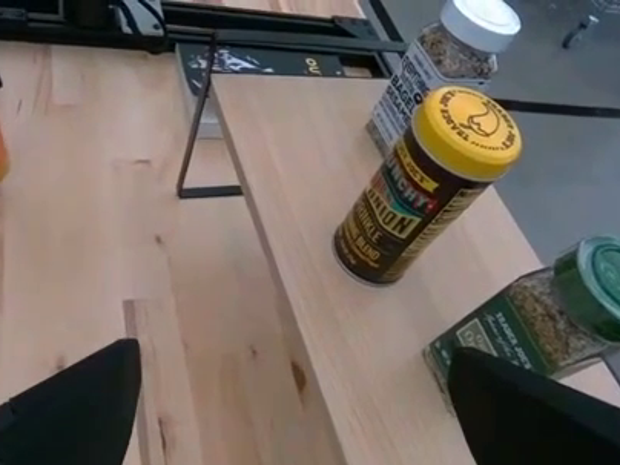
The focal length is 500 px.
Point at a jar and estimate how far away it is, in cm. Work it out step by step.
Position in the image: (583, 307)
Edges: (527, 275), (571, 373)
Size in pixels = sqrt((571 - 527)^2 + (373 - 275)^2) = 107 px
Real size: about 4.4 cm
Depth = focal length * real size / size in pixels = 500 * 4.4 / 107 = 20.6 cm
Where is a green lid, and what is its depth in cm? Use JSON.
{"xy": [619, 298], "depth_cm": 18.7}
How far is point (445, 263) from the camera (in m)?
0.323
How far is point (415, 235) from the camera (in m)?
0.256
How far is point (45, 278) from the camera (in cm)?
40.9
